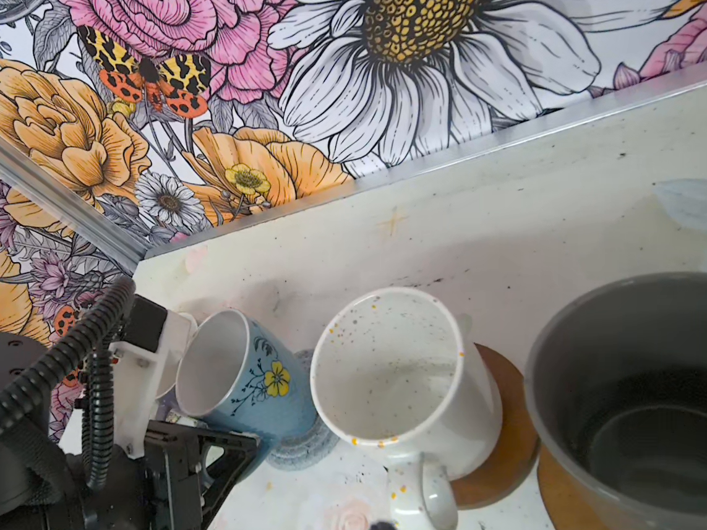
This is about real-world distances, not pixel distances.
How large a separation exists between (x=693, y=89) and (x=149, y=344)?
42.0cm

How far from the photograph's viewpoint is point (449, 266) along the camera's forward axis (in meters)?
0.388

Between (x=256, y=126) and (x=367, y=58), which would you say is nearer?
(x=367, y=58)

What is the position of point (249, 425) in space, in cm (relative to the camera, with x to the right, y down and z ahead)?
(-7.6, 11.0, 28.5)

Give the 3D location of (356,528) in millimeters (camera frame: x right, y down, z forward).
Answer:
(1, 180, 298)

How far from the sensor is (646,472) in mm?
246

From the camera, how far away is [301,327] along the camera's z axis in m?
0.433

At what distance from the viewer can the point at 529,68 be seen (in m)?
0.422

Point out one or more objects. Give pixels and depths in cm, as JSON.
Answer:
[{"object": "light blue cup", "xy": [246, 391], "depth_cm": 27.1}, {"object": "grey cup", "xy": [696, 405], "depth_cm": 24.3}, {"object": "greyish knobbly coaster", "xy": [300, 453], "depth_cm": 34.6}, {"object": "brown disc", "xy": [503, 436], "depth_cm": 28.4}]

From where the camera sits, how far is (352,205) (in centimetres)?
49.8

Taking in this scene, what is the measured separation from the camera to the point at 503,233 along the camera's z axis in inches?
15.04

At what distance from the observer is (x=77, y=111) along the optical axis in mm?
517

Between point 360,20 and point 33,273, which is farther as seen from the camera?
point 33,273

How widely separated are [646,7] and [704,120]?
8.9 cm

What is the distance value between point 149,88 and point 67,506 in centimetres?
44.9

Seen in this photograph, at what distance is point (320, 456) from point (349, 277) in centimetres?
16.9

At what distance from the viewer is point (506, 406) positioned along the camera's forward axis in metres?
0.294

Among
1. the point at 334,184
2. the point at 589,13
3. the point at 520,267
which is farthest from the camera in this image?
the point at 334,184
